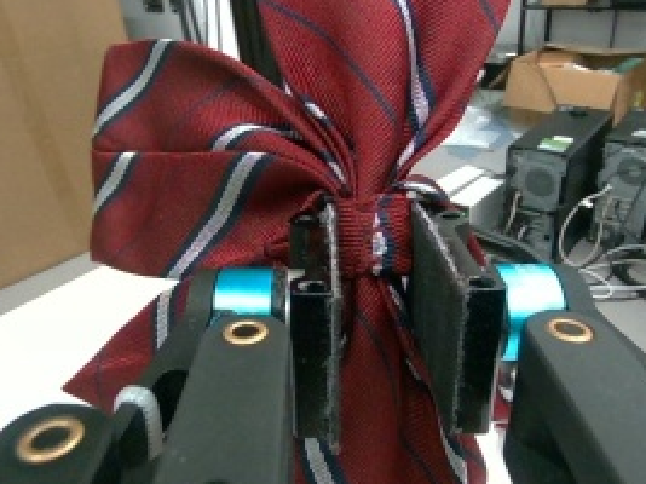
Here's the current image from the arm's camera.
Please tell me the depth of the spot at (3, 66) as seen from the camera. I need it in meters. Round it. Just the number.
1.50
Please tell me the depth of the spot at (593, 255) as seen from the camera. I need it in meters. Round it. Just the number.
1.55
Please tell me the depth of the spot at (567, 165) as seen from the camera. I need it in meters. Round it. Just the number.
1.38
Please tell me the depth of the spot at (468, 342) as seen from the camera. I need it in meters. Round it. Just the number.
0.08
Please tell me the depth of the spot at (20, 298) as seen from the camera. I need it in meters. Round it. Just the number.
1.64
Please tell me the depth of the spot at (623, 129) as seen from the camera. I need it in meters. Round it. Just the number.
1.53
